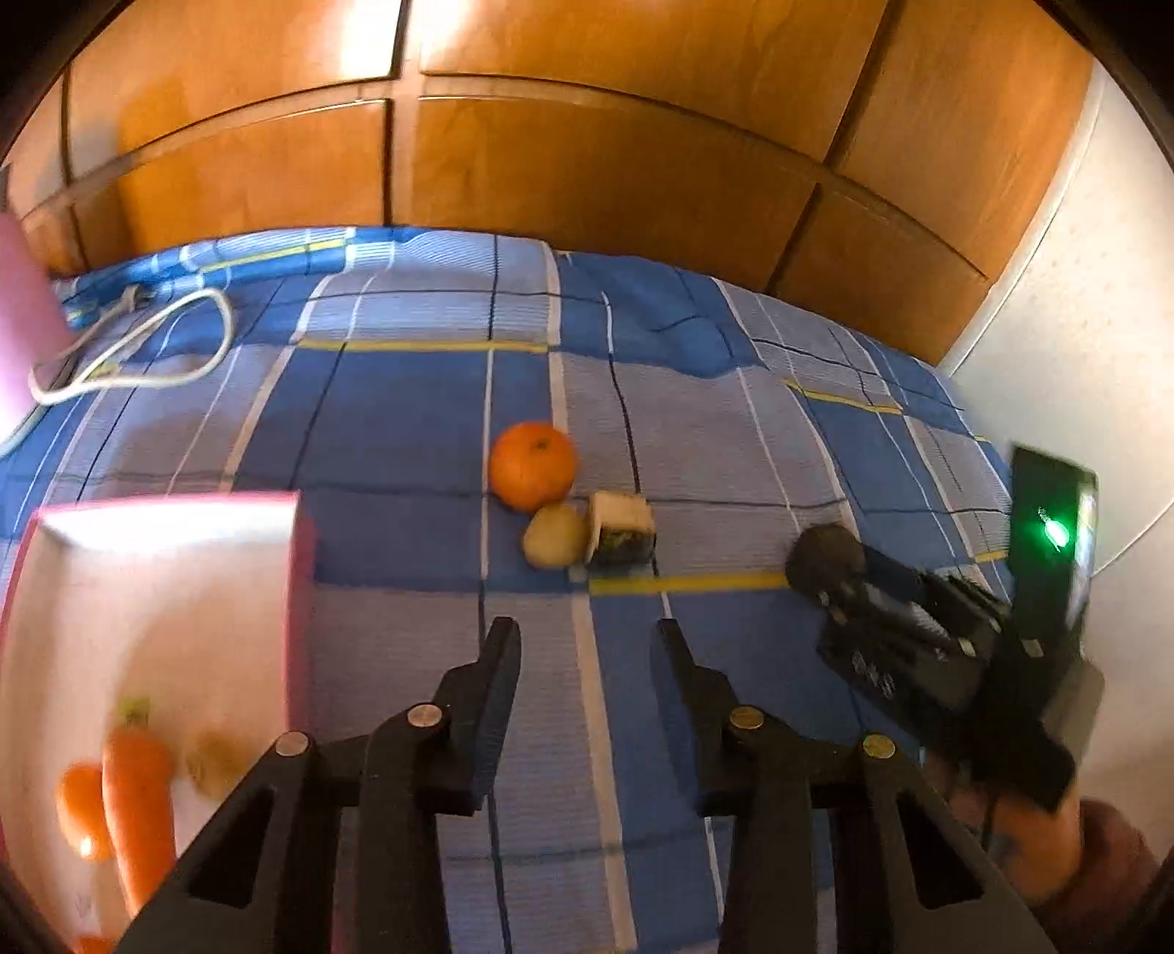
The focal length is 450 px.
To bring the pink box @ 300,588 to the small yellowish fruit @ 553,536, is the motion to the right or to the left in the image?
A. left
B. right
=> B
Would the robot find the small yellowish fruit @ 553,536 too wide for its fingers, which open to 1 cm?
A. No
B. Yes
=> B
